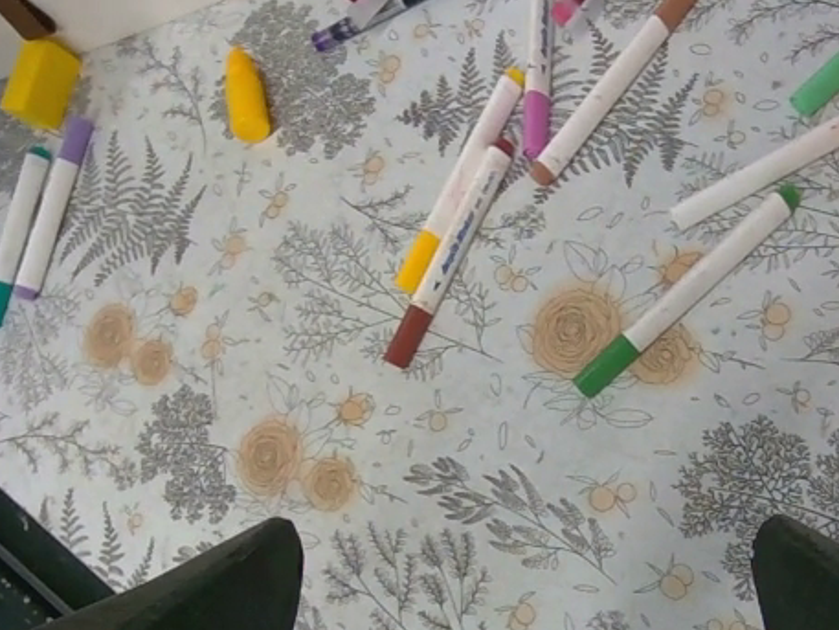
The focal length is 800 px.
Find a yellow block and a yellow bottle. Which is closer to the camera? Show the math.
Yellow block: at (39, 87), depth ≈ 50.7 cm
Yellow bottle: at (245, 85), depth ≈ 44.7 cm
Depths: 44.7 < 50.7
Answer: yellow bottle
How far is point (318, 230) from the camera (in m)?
0.428
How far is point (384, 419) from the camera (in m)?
0.389
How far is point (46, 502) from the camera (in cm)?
46.1
